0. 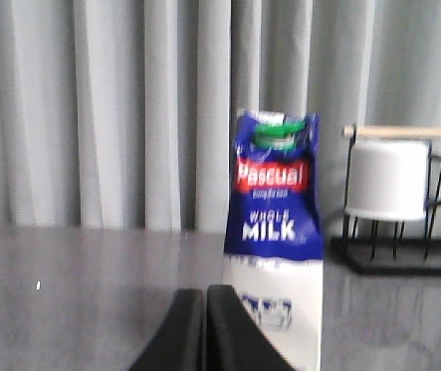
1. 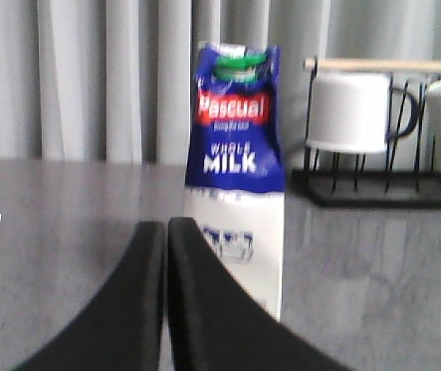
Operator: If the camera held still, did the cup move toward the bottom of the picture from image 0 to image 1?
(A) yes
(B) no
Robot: B
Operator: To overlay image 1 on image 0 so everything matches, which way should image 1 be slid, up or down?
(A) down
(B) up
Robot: A
